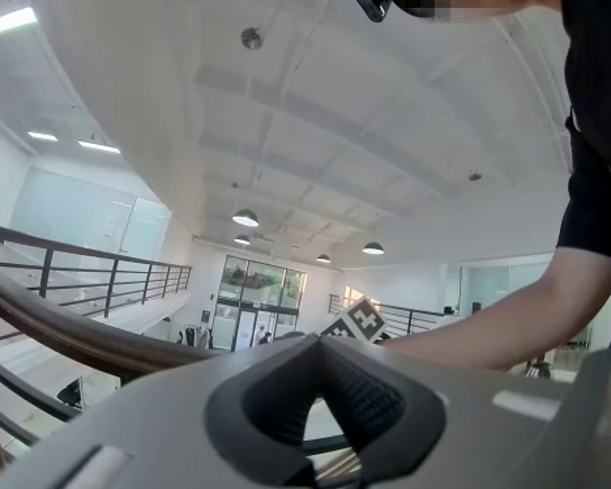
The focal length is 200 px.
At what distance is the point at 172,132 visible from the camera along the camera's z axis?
8.425ft

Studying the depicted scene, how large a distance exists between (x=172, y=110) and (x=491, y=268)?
7.401m

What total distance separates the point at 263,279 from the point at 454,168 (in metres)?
6.988

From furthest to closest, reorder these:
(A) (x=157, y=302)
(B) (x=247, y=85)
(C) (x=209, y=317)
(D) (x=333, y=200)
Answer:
(C) (x=209, y=317) → (D) (x=333, y=200) → (A) (x=157, y=302) → (B) (x=247, y=85)

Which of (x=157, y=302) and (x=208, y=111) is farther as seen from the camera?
(x=157, y=302)

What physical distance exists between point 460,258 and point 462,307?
2.060 m

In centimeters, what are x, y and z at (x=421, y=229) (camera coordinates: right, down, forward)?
(277.5, -37.0, 428.1)

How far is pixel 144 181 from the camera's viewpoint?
2.439 metres

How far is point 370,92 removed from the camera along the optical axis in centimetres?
207.4

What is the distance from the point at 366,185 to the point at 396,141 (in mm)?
1433

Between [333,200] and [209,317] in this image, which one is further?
[209,317]

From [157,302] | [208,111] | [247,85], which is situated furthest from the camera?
[157,302]

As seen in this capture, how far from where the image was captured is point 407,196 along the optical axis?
420.9 cm

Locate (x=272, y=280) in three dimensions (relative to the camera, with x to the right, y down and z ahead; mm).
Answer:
(-1322, 1418, 7700)

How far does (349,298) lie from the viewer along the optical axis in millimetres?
6780

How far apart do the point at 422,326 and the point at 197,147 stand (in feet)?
20.811

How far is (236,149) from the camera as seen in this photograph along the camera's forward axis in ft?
11.931

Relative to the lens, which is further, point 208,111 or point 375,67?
point 208,111

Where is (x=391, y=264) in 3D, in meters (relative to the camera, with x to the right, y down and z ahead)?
(2.316, 0.553, 5.033)

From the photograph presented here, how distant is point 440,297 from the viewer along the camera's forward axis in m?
3.919

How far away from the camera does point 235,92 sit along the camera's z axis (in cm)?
234.1

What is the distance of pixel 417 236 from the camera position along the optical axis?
14.349 feet

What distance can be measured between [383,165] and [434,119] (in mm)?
1353
